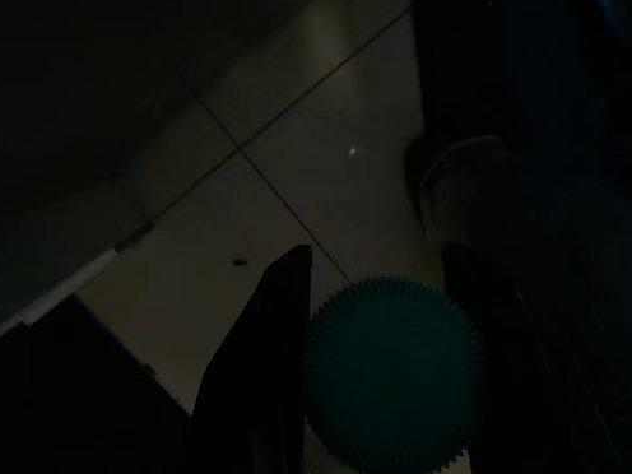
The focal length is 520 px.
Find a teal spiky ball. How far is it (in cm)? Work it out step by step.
Location: (394, 372)
Endpoints: (305, 379), (481, 379)
Size in pixels = 481 - 305 = 176 px
Physical size ≈ 2.6 cm
Distance from the camera = focal length · physical size / size in pixels = 520 · 2.6 / 176 = 7.7 cm
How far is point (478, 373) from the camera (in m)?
0.076
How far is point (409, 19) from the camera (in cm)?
57.8
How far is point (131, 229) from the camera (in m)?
0.609
